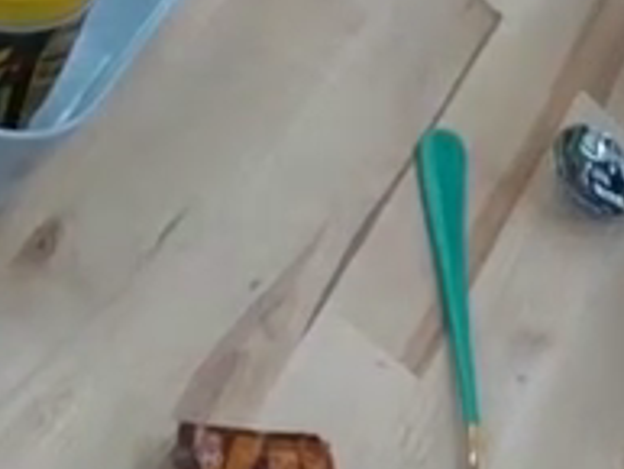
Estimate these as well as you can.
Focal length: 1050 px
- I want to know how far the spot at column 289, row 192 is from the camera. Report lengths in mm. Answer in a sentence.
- The estimated depth of the spot at column 289, row 192 from the camera is 365 mm.
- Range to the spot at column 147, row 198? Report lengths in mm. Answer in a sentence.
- From where the picture was taken, the spot at column 147, row 198 is about 342 mm away.
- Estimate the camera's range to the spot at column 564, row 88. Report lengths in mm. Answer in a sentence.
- In this image, the depth of the spot at column 564, row 88 is roughly 439 mm.
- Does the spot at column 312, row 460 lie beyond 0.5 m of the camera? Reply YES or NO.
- NO
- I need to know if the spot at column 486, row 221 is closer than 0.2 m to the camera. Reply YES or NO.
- NO
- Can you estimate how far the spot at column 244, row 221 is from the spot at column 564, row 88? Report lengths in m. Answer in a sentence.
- Measured in 3D, the distance from the spot at column 564, row 88 to the spot at column 244, row 221 is 0.16 m.
